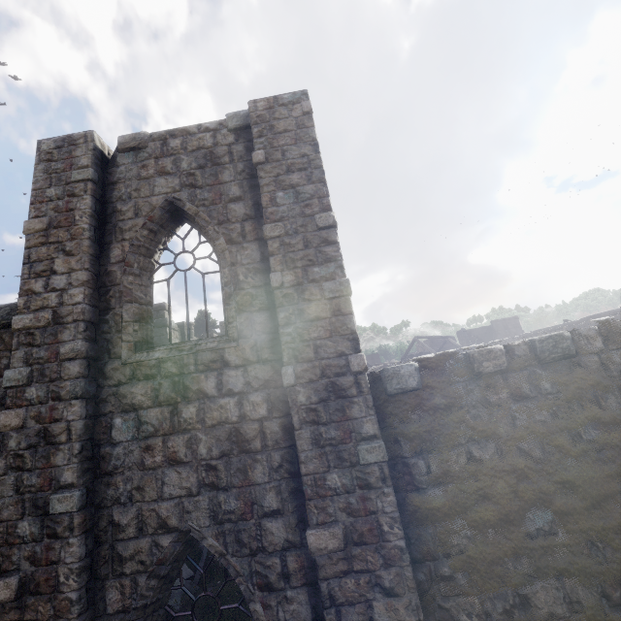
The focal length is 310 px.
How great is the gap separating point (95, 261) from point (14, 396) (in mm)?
2647

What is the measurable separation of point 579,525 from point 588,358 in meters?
2.51

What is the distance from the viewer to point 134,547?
4766 millimetres

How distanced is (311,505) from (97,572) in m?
3.45

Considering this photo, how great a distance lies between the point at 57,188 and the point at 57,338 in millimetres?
3190

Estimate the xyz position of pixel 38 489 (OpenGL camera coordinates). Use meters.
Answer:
(-4.19, -2.75, -4.78)

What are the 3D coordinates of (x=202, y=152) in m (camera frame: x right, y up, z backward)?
(-2.34, 3.41, -6.72)

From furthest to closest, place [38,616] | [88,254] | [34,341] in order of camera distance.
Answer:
[88,254] → [34,341] → [38,616]

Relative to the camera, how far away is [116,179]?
21.9ft

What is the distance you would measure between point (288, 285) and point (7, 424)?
5.09m

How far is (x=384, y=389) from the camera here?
519 cm

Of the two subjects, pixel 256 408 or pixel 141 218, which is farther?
pixel 141 218

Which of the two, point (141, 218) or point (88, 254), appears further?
point (141, 218)

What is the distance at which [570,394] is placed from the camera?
5.00 meters

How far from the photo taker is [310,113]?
6.38 m

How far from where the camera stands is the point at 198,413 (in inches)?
207

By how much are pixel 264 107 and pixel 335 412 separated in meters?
6.26

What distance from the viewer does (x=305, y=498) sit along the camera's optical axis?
4582 millimetres

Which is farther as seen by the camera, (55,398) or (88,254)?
(88,254)

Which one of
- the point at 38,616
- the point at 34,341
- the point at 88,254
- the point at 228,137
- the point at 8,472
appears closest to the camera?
the point at 38,616

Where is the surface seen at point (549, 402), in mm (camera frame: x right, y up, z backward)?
(3843, -1473, -4988)

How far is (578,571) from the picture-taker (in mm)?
4410

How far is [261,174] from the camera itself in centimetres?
609
